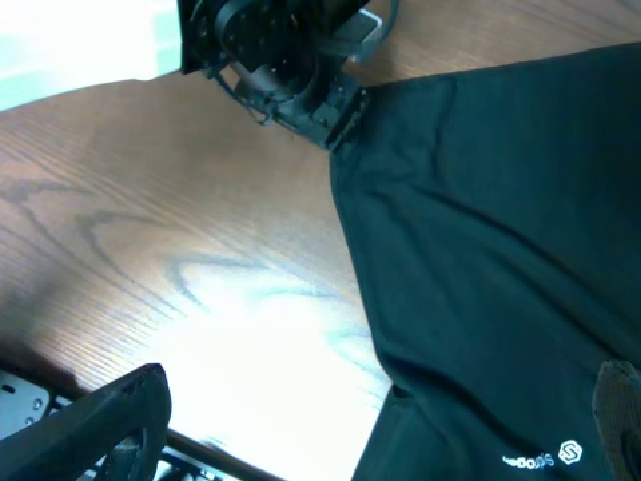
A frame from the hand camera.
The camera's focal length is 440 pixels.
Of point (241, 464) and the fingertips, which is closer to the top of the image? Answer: the fingertips
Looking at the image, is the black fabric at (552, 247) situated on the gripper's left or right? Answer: right
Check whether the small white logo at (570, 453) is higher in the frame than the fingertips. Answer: no
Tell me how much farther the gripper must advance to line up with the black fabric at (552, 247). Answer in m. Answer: around 0.350 m
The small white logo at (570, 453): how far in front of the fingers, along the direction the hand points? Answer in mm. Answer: around 240 mm
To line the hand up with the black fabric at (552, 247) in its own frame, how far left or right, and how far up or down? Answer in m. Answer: right: 0.186 m, down: 0.132 m
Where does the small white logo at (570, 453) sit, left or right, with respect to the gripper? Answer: right
